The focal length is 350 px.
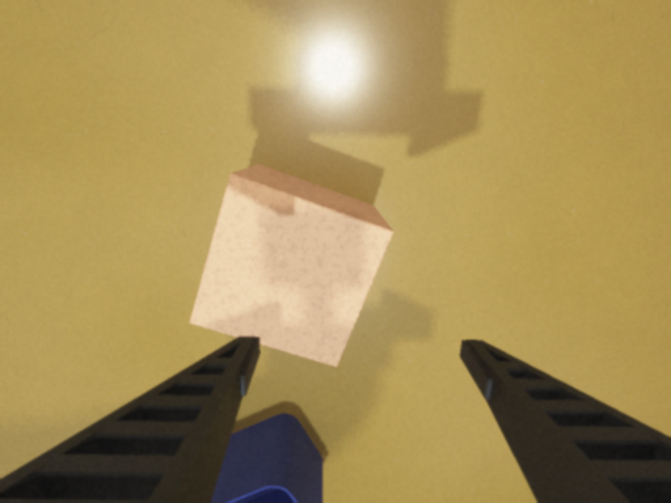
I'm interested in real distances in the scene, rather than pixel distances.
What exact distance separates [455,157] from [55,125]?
0.930ft

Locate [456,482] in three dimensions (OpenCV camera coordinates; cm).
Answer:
(12.0, 22.9, 35.1)

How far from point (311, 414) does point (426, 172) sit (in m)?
0.234

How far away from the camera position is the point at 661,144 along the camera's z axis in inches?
10.28

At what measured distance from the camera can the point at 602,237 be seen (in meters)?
0.281

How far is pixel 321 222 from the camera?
0.185 meters

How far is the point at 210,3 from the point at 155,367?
280 millimetres

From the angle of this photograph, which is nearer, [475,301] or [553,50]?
[553,50]

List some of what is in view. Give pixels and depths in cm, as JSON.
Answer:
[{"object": "box", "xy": [290, 263], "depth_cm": 19.2}, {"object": "bin", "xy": [271, 465], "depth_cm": 27.0}]

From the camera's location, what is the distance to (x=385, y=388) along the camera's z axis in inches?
12.47

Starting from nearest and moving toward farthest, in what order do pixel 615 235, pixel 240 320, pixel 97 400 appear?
pixel 240 320 → pixel 615 235 → pixel 97 400

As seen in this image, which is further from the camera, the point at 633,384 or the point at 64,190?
the point at 633,384

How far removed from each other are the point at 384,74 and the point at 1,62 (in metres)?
0.254

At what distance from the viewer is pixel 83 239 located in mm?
270

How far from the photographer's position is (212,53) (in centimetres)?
23.6

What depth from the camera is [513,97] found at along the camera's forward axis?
24.9 cm

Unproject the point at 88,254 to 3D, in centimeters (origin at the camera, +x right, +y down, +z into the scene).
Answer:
(-19.1, 0.3, 27.4)

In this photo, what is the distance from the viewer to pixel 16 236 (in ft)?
0.881
